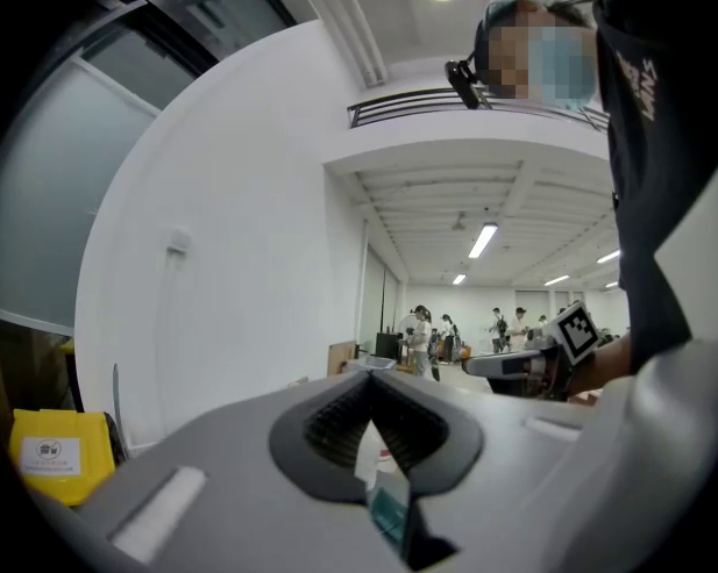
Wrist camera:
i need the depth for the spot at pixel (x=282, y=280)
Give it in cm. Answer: 110.8 cm
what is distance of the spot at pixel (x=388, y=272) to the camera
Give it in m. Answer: 4.380 m
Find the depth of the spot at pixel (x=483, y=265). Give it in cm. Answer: 382.3 cm
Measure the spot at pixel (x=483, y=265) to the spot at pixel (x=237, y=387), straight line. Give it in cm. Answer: 496.7 cm
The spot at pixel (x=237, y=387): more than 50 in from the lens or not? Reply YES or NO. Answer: NO
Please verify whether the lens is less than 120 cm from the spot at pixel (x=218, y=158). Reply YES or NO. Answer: YES
